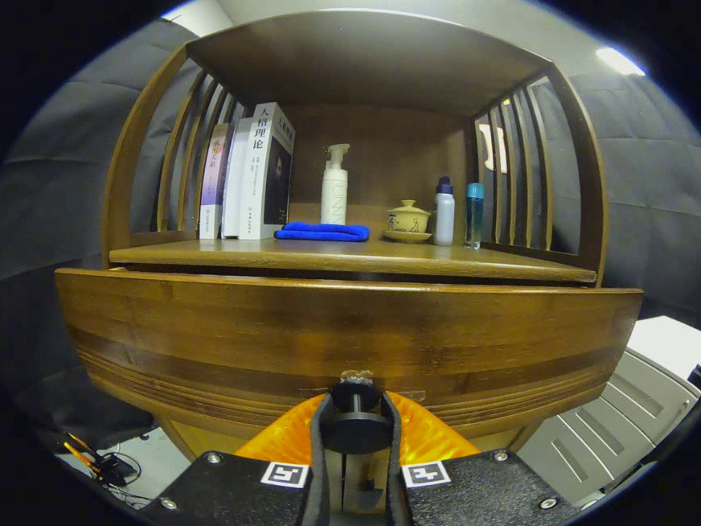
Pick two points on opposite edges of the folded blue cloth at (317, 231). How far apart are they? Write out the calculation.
Physical size: about 13.8 cm
Edge pixels: (279, 230), (369, 234)
Size in pixels = sqrt((369 - 279)^2 + (234 - 230)^2) = 90 px
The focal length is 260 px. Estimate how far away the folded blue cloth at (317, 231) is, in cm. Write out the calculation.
Depth = focal length * physical size / size in pixels = 260 * 13.8 / 90 = 39.9 cm
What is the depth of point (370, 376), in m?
0.153
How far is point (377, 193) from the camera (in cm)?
51.8
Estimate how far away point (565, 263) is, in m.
0.249
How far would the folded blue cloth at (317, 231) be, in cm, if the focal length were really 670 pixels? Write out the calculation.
Depth = focal length * physical size / size in pixels = 670 * 13.8 / 90 = 102.7 cm
